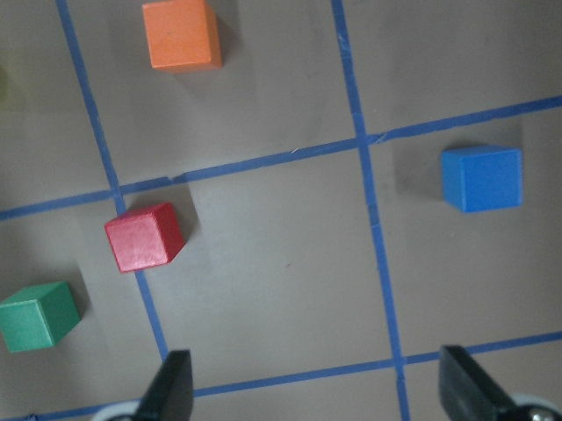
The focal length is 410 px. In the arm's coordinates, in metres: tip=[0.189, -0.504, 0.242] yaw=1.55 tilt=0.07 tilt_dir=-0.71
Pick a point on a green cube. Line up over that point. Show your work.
Green cube: at (38, 315)
Where the gripper would land: (306, 227)
Error right in the picture ≈ -0.253 m
Error up in the picture ≈ -0.072 m
Picture right, in the arm's axes = (cos(yaw), sin(yaw)) = (cos(1.55), sin(1.55)) = (0.021, 1.000)
Picture up, in the arm's axes = (-sin(yaw), cos(yaw)) = (-1.000, 0.021)
Move = error right × picture right + error up × picture up = -0.253 × (0.021, 1.000) + (-0.072) × (-1.000, 0.021) = (0.067, -0.255) m
Target = tip + move = (0.189, -0.504) + (0.067, -0.255) = (0.256, -0.759) m
Distance to move = √(0.067² + (-0.255)²) = 0.264 m
Lined up before moving (within 0.02 m)? 0.264 ≥ 0.02, so no
